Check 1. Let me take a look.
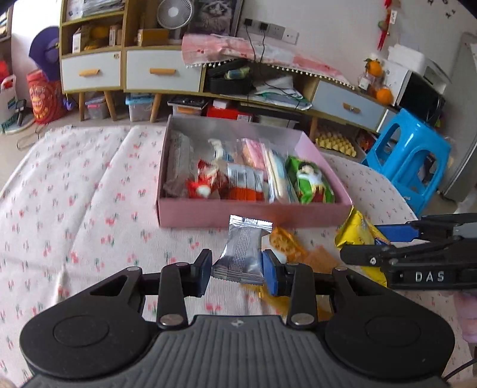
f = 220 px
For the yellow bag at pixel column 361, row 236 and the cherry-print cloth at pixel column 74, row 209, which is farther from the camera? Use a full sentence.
Between the yellow bag at pixel column 361, row 236 and the cherry-print cloth at pixel column 74, row 209, the more distant from the lens is the cherry-print cloth.
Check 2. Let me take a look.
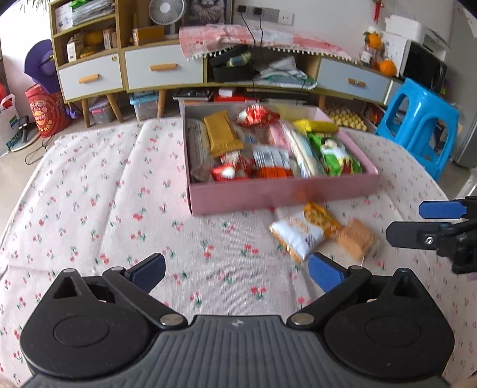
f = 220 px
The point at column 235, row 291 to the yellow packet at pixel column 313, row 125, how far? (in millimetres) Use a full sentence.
The yellow packet at pixel column 313, row 125 lies at a distance from the point at column 235, row 291 of about 264mm.
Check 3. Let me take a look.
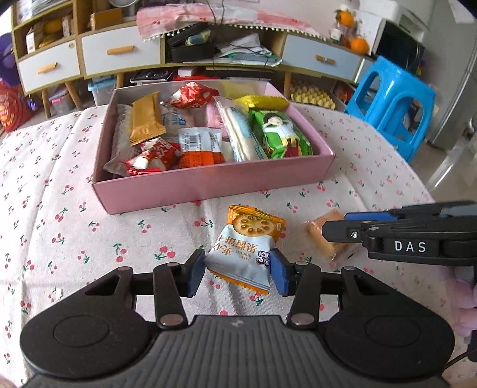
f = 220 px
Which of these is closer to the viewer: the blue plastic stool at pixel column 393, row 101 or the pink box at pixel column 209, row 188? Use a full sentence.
Measured from the camera, the closer of the blue plastic stool at pixel column 393, row 101 and the pink box at pixel column 209, row 188 is the pink box.
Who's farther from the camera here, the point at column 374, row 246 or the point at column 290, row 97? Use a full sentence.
Of the point at column 374, row 246 and the point at column 290, row 97, the one farther from the camera is the point at column 290, row 97.
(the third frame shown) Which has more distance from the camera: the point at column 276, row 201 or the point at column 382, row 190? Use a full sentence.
Looking at the point at column 382, row 190 and the point at column 276, row 201, the one further back is the point at column 382, row 190.
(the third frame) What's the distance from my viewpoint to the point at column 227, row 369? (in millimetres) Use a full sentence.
Relative to the camera, the point at column 227, row 369 sits at a depth of 41mm.
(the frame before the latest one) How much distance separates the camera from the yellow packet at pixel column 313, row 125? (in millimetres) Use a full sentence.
The yellow packet at pixel column 313, row 125 is at a depth of 315mm.
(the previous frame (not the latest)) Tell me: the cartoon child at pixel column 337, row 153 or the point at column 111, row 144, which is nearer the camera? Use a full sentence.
Measured from the camera, the closer of the cartoon child at pixel column 337, row 153 and the point at column 111, row 144 is the cartoon child at pixel column 337, row 153.
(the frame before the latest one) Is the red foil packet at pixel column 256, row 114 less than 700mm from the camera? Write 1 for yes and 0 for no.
1
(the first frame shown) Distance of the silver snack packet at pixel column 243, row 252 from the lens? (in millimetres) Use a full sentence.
The silver snack packet at pixel column 243, row 252 is at a depth of 150mm.
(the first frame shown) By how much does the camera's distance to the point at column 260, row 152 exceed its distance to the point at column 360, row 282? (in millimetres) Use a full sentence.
Relative to the camera, the point at column 260, row 152 is deeper than the point at column 360, row 282 by 258mm.
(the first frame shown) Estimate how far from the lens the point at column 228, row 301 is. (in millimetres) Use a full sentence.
From where the picture was taken, the point at column 228, row 301 is about 196mm away.
